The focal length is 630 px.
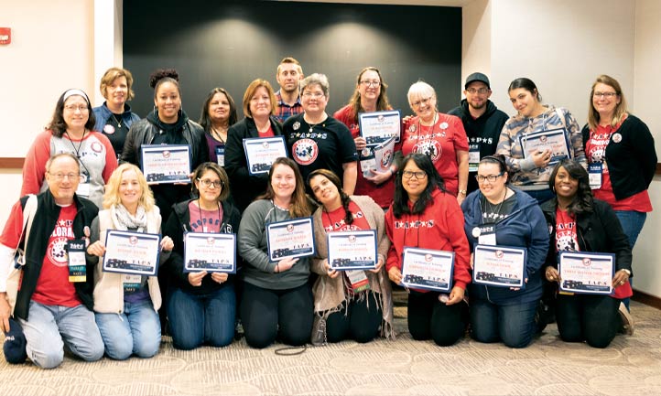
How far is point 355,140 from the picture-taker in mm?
4590

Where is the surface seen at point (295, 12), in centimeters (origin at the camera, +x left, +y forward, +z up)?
(34, 612, 180)

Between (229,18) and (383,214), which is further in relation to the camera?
(229,18)

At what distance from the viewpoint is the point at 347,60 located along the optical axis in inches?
245

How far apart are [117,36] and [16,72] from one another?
910 millimetres

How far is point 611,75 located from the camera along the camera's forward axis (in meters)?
5.88

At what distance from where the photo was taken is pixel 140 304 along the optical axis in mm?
3922

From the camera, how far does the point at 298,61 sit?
6.14 m

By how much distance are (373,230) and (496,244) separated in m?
0.79

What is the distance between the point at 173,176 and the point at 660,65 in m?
4.25

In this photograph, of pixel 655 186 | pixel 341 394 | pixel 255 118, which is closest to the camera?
pixel 341 394

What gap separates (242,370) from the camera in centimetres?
349

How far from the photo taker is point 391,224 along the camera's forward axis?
4246 millimetres

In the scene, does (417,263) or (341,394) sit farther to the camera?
(417,263)

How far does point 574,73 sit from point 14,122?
16.5ft

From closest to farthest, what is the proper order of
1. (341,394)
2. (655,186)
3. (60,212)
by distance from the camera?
(341,394) → (60,212) → (655,186)

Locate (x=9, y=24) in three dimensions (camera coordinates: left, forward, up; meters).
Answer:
(2.74, 5.40, 1.49)

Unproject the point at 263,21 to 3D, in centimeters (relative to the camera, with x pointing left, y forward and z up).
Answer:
(65, 607, 170)

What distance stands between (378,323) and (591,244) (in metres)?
1.49

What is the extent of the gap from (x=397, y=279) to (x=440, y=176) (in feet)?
2.99

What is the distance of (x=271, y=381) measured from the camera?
3309mm

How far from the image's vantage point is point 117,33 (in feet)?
18.5

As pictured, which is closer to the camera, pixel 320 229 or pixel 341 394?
pixel 341 394
